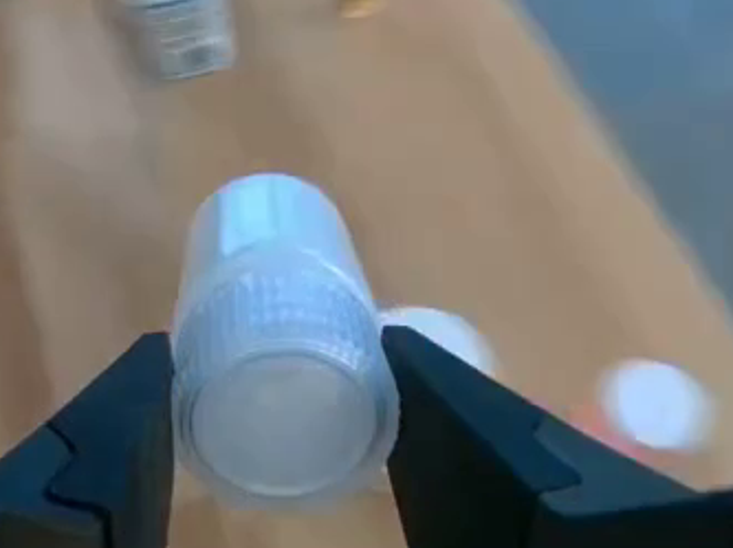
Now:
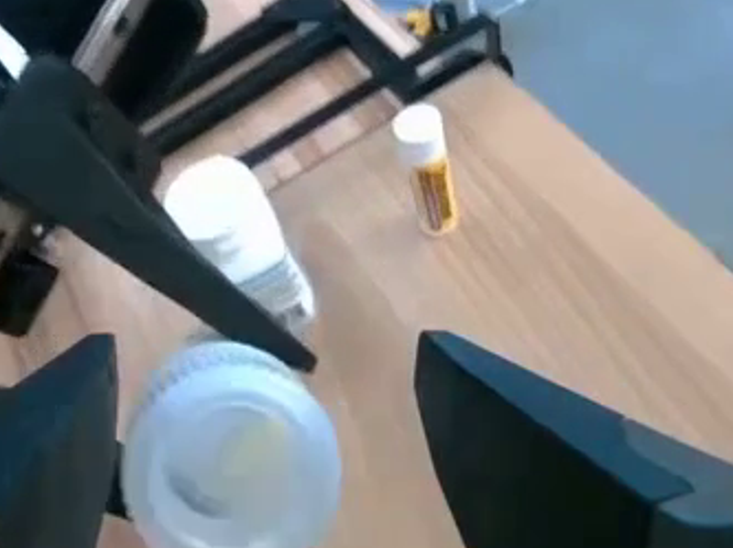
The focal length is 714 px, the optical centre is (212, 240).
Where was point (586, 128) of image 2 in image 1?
hidden
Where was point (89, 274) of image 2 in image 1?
[15, 36]
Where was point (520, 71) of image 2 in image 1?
out of view
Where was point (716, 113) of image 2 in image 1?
[622, 62]
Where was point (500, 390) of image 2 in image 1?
on the gripper
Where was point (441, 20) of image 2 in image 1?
out of view
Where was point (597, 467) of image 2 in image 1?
on the gripper
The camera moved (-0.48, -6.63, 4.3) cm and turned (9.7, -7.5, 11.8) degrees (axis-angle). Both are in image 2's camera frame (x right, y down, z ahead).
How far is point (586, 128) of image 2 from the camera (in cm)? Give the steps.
Match in image 1: hidden, so can't triangulate
Estimated depth ~ 140.5 cm
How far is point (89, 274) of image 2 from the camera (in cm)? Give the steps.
Match in image 1: (15, 36)
Lens distortion: small
With the camera's turn undone = (15, 36) rotated by (-9.7, 7.5, -11.8) degrees = (93, 197)
Shift in y = 197 - 274 = -77 px
Pixels from centre = 197 - 240 = -43 px
Depth = (focal length * move down - pixels from centre * move ahead) / shift = (714 * (-6.63) - (-43) * 4.3) / (-77) = (-4733.82 - (-184.9)) / (-77) = -4548.92 / (-77) = 59.1 cm
